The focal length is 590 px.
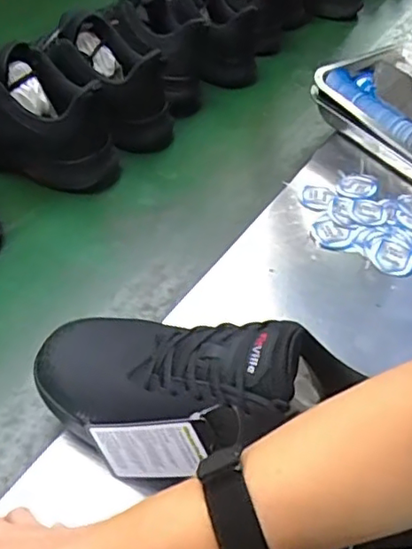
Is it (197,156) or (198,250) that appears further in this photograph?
(197,156)

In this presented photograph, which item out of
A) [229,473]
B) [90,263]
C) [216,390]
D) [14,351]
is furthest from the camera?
[90,263]

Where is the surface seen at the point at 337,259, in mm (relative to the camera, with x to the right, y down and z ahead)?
(145, -17, 645)

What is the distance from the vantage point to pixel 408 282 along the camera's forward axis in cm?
62.0

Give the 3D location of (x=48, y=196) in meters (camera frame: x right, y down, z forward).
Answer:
(-0.193, -0.097, 0.723)

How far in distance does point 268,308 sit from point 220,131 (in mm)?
342

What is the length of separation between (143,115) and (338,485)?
62.1cm

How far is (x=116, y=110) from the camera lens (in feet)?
2.483

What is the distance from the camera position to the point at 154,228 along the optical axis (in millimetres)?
701

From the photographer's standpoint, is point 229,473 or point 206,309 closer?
point 229,473

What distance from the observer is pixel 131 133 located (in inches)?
30.83

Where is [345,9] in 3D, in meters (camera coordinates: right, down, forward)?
(0.265, -0.506, 1.082)

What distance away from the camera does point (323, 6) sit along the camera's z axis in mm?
1058

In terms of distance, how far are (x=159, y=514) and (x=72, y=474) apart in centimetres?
23.5

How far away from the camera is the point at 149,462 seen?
0.443 m

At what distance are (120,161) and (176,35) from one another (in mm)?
210

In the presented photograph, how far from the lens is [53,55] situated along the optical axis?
0.749 metres

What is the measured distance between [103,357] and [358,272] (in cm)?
30.6

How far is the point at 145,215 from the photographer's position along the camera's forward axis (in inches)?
28.08

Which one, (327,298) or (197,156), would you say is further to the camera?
(197,156)

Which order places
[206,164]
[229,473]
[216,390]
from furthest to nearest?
[206,164] → [216,390] → [229,473]

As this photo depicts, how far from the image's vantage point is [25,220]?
2.266 ft

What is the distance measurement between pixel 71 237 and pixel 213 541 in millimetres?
453
